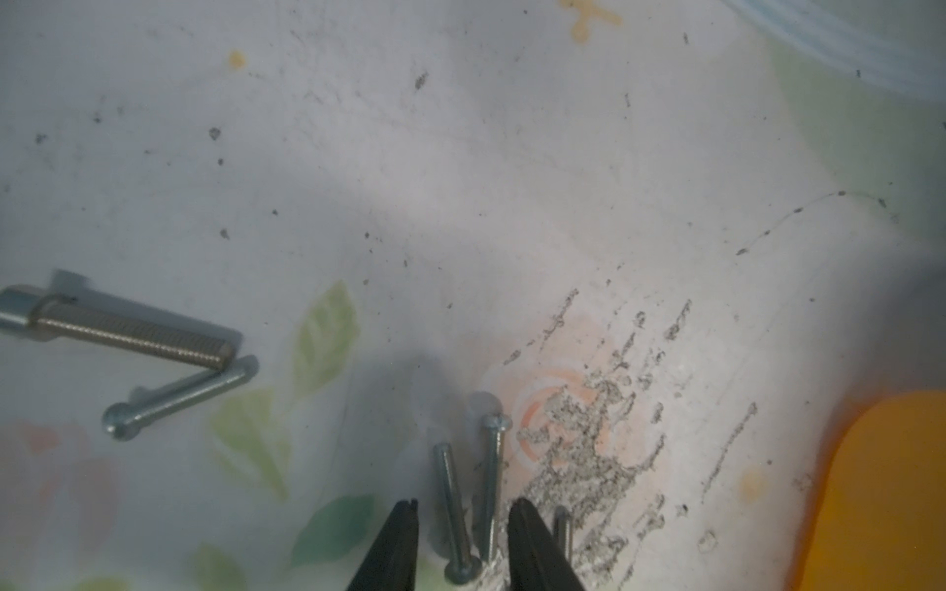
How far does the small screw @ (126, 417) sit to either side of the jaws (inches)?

Probably 3.5 inches to the left.

